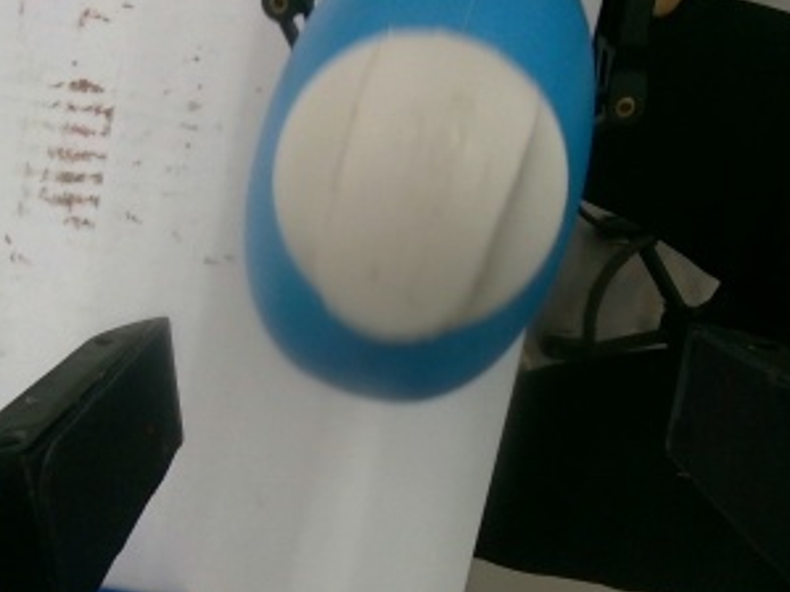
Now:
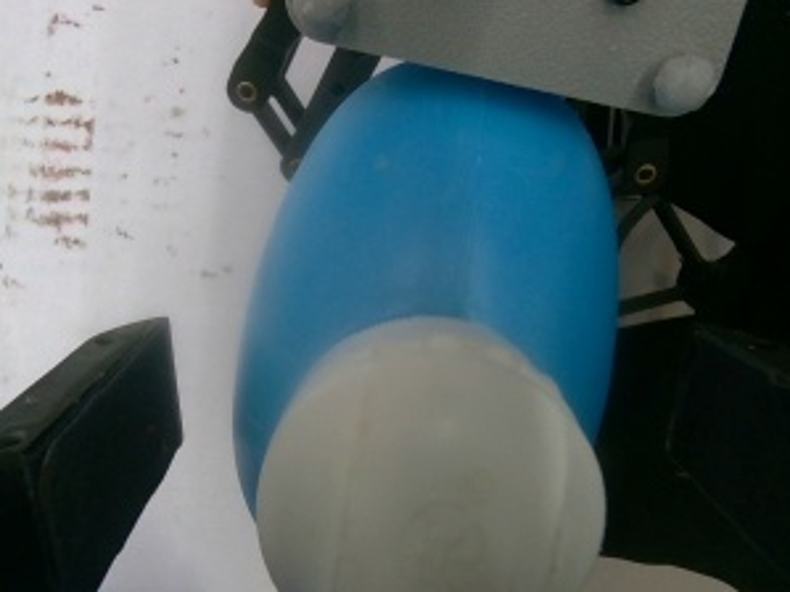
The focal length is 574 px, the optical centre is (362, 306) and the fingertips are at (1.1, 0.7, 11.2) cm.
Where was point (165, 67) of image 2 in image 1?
[186, 64]
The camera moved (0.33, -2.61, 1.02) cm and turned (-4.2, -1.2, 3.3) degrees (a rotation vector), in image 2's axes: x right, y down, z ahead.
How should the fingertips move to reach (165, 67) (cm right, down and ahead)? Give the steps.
Match in image 1: (186, 64)
Lens distortion: small
Corrected for the turn = (186, 64) rotated by (4.2, 1.2, -3.3) degrees = (178, 25)
Shift in y = 25 − 67 = -42 px
Pixels from centre = 25 − 306 = -281 px
Depth = (focal length × move down − pixels from centre × move ahead) / shift = (574 × (-2.61) − (-281) × 1.02) / (-42) = (-1498.14 − (-286.62)) / (-42) = -1211.52 / (-42) = 28.8 cm
Right of the camera ≈ -10.0 cm
Down from the camera ≈ -12.1 cm
Offset = (right, down, depth) − fingertips = (-10.0, -12.1, 28.8) − (1.1, 0.7, 11.2) = (-11.1, -12.8, 17.6) cm
Between the fingers? no
